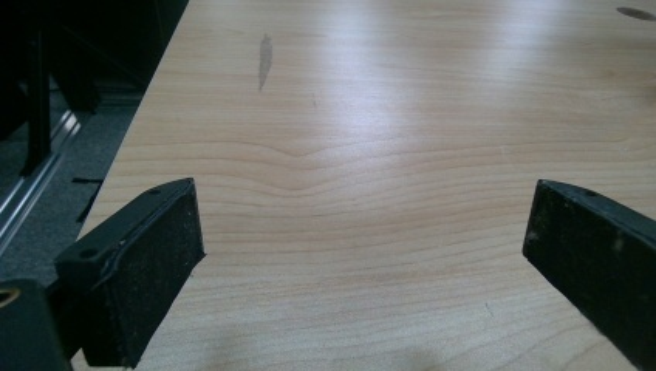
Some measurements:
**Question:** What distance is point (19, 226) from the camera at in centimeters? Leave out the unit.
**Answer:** 92.0

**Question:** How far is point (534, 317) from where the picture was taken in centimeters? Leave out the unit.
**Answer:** 14.5

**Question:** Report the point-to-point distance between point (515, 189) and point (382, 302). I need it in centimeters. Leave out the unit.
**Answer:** 11.4

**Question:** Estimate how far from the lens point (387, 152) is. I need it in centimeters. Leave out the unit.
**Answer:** 21.5

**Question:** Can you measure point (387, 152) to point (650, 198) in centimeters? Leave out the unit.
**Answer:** 16.0

